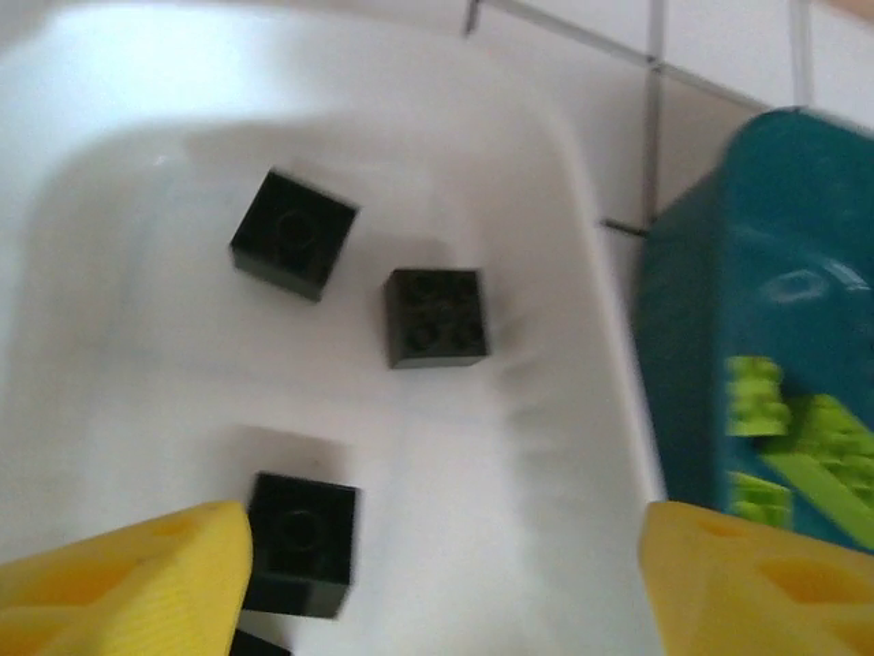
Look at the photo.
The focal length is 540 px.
If the teal bin @ <757, 269> were pushed to the white bin @ <165, 376>, would it move closer to the viewer or farther from the viewer?
Options: farther | closer
closer
Which way must the white bin @ <165, 376> move to reach the teal bin @ <757, 269>, left or right?
Options: left | right
right
To get the white bin @ <165, 376> to the teal bin @ <757, 269>, which way does it have to go in the frame: down or up?
Options: up | down
up
